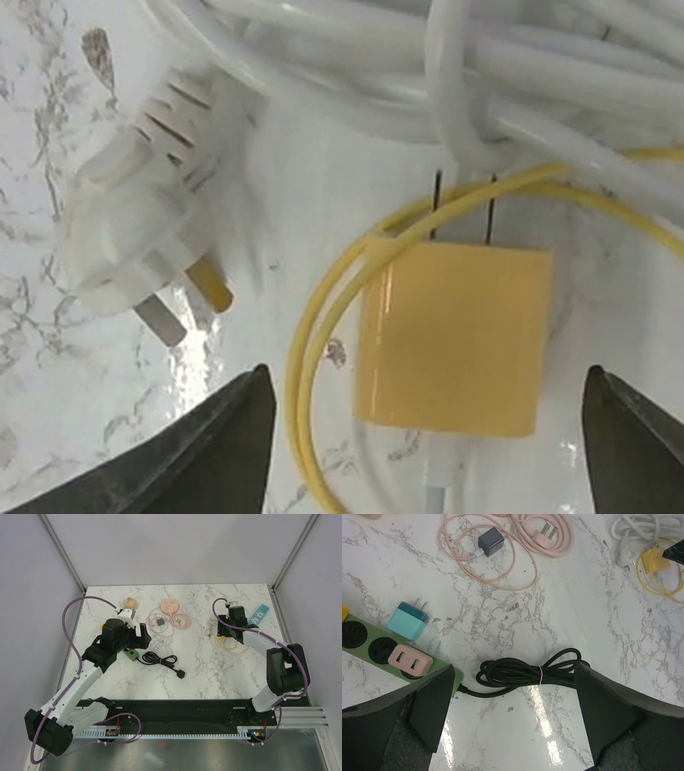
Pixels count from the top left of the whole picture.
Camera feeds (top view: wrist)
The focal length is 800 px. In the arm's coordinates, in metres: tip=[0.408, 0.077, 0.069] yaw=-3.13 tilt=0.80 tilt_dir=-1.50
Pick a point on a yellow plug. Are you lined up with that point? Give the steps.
Yellow plug: pixel (452, 337)
Going straight down, the gripper lands at: (433, 369)
Gap right in the image ≈ 0.004 m
Gap up in the image ≈ 0.007 m
Image right, in the arm's axes = (cos(yaw), sin(yaw)) = (cos(-3.13), sin(-3.13)) = (-1.000, -0.012)
Image up, in the arm's axes = (-sin(yaw), cos(yaw)) = (0.012, -1.000)
Move = gap right × image right + gap up × image up = 0.004 × (-1.000, -0.012) + 0.007 × (0.012, -1.000) = (-0.004, -0.007) m
Goal = tip + move = (0.408, 0.077) + (-0.004, -0.007) = (0.404, 0.070) m
Distance to move = √((-0.004)² + (-0.007)²) = 0.008 m
Lined up (within 0.02 m)? 0.008 < 0.02, so yes
